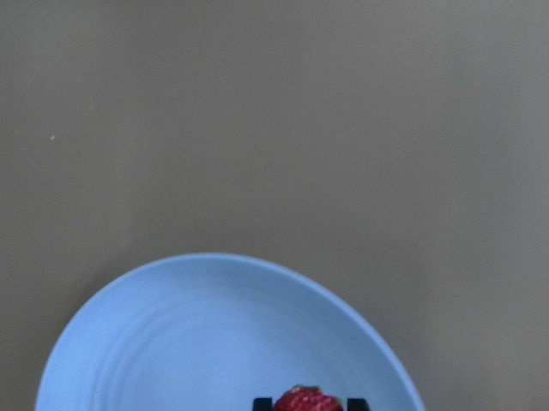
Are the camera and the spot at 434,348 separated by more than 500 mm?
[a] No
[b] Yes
[a] No
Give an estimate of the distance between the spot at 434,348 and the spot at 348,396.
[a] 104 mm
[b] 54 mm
[b] 54 mm
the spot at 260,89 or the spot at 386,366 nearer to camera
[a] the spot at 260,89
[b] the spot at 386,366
[b] the spot at 386,366
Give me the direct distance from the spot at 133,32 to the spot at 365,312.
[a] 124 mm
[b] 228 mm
[b] 228 mm
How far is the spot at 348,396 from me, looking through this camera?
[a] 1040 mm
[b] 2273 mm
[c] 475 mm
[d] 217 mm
[d] 217 mm
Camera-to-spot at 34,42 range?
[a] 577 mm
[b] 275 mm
[b] 275 mm
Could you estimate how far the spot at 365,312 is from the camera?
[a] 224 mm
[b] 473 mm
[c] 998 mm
[a] 224 mm
